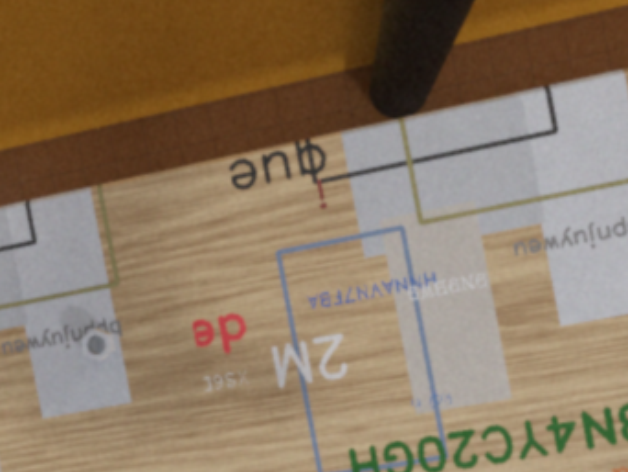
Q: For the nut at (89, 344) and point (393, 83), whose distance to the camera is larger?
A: Point (393, 83).
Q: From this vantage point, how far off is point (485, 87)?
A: 127.8 centimeters.
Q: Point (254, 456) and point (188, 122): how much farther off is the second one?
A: 93.6 centimeters.
